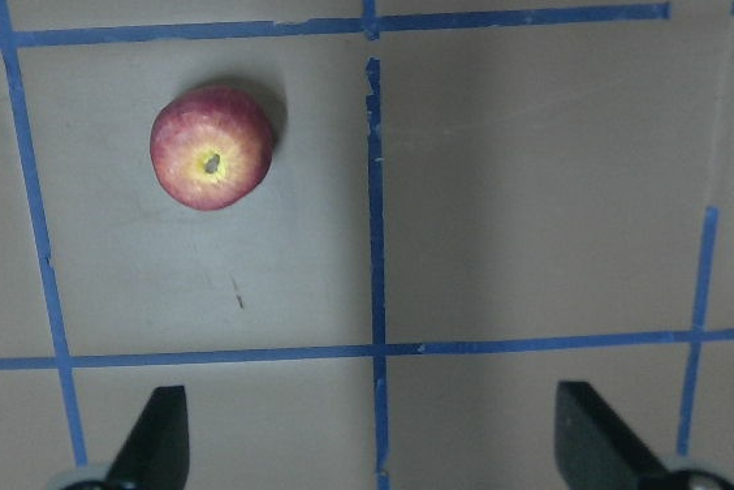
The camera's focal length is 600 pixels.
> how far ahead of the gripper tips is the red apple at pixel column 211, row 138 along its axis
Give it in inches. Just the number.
7.7
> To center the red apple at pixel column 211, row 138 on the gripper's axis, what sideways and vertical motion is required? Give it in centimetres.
left: 7.7, then up: 5.9
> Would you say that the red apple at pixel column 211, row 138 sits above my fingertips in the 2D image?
yes
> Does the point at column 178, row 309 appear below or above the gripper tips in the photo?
above
